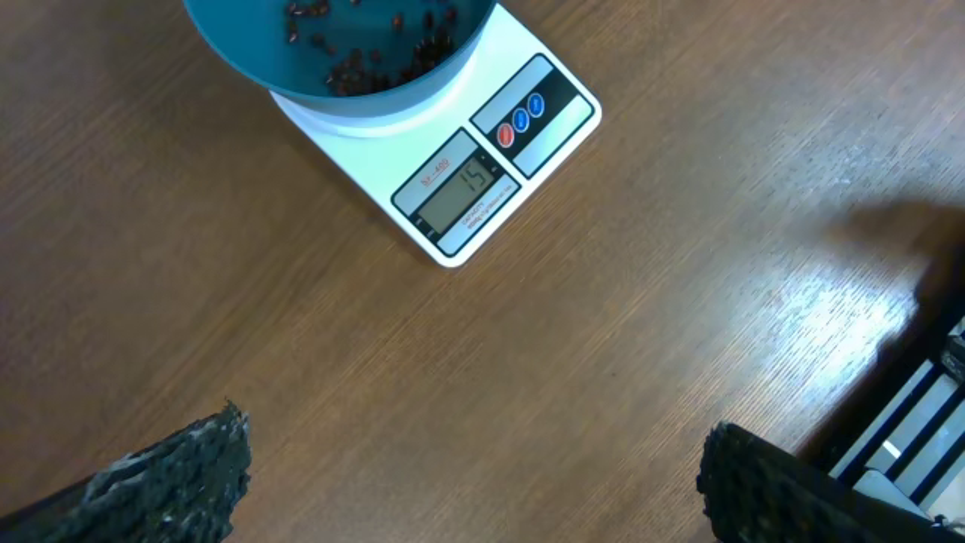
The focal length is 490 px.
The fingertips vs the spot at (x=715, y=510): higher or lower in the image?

higher

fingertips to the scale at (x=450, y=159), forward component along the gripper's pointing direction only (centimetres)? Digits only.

24.6

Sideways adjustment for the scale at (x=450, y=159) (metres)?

left 0.022

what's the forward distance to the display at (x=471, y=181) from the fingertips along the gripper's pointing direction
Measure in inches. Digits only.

9.5

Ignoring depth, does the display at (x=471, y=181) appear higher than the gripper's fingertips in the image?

yes

